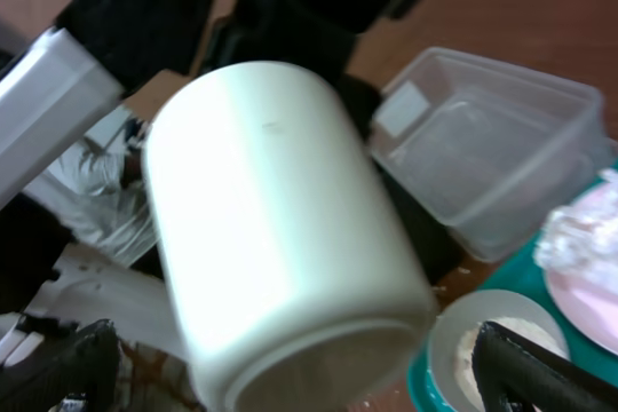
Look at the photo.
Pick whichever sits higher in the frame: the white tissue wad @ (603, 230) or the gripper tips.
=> the white tissue wad @ (603, 230)
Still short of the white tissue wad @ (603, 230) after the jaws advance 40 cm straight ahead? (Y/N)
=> N
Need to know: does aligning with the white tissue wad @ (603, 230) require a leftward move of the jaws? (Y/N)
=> N
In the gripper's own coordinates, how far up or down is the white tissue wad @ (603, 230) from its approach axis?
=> down 9.9 cm
